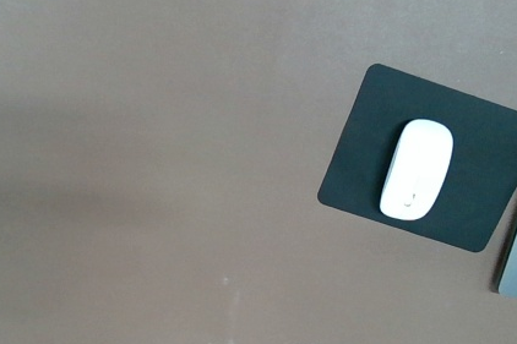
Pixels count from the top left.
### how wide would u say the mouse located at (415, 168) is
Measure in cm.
6.0 cm, roughly.

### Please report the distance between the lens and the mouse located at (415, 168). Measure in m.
Estimated at 0.499 m.

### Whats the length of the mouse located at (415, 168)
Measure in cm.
Somewhere around 11.1 cm.

